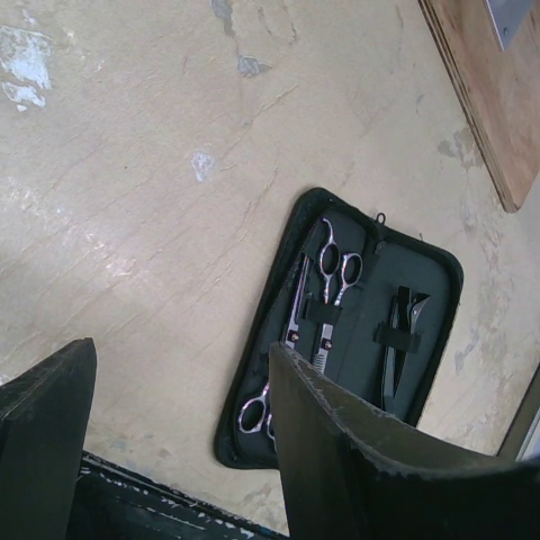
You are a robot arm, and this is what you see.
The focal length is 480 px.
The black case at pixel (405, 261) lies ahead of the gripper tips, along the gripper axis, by 20 cm.
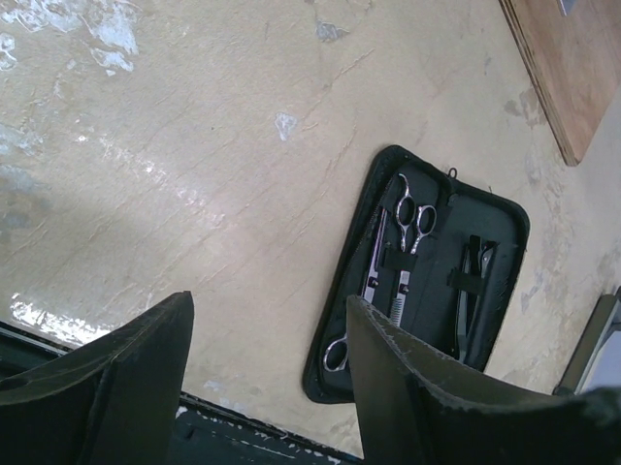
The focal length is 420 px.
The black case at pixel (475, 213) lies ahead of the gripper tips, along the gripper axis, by 19 cm.
